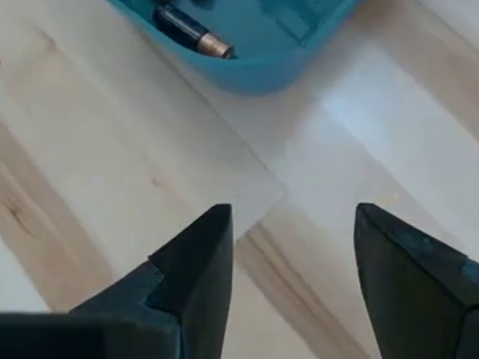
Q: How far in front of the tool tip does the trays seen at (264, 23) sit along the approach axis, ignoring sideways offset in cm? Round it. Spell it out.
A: sixteen centimetres
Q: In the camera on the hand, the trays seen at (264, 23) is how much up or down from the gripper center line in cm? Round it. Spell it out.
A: up by four centimetres
